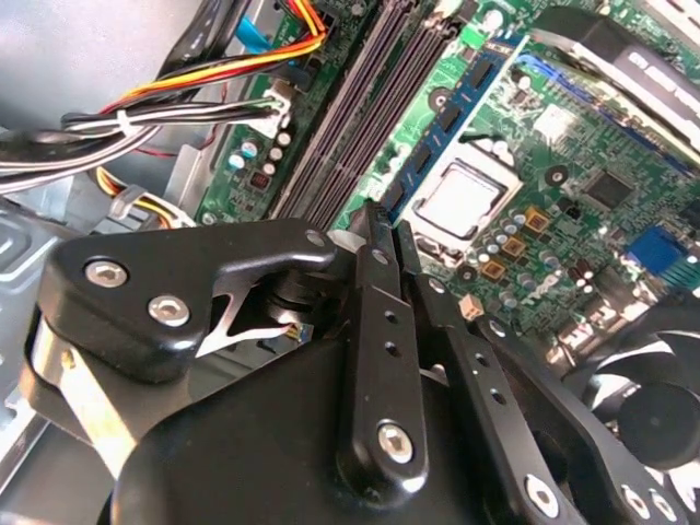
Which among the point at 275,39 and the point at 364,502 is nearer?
the point at 364,502

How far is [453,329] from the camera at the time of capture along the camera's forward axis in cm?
10.4

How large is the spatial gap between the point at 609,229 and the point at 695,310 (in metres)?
0.064

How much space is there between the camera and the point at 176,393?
0.237ft

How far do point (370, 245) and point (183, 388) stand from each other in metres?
0.074

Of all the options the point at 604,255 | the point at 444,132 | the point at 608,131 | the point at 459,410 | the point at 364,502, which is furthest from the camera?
the point at 604,255

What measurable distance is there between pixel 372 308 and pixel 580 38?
108mm

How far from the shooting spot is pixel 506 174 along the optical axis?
0.717ft

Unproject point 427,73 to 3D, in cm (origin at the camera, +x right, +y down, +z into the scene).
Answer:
(3.6, -8.4, 19.6)

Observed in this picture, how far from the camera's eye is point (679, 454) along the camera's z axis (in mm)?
172

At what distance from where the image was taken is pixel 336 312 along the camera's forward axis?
0.116m

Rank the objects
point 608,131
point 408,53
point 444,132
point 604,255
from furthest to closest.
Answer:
point 604,255
point 608,131
point 408,53
point 444,132

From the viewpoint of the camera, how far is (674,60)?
0.611ft

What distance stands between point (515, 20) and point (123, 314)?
19.4 centimetres

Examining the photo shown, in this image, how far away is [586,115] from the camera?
20.7 cm

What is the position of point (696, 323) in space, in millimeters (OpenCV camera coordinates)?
(155, 29, 191)

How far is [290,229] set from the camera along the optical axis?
11.5 cm

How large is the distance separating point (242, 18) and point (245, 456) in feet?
0.478

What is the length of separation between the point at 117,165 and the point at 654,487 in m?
0.264

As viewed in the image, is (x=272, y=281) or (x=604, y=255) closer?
(x=272, y=281)

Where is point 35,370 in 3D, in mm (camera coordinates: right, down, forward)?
(-58, 21, 79)

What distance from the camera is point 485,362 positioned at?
3.80 inches

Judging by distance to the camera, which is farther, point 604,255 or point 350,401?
point 604,255
